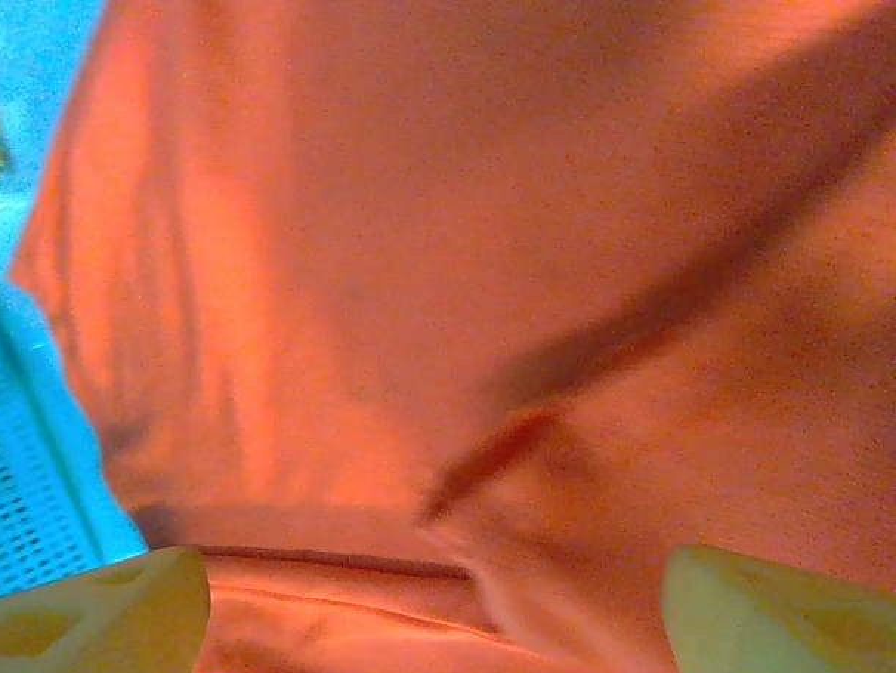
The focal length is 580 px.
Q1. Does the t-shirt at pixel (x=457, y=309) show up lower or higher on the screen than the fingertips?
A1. The t-shirt at pixel (x=457, y=309) is higher in the picture.

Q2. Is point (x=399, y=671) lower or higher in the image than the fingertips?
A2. Point (x=399, y=671) is lower in the image.

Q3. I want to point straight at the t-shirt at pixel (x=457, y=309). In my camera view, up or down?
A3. Up, as the camera sees it.

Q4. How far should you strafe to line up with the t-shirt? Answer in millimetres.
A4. Approximately 8 mm to the right.

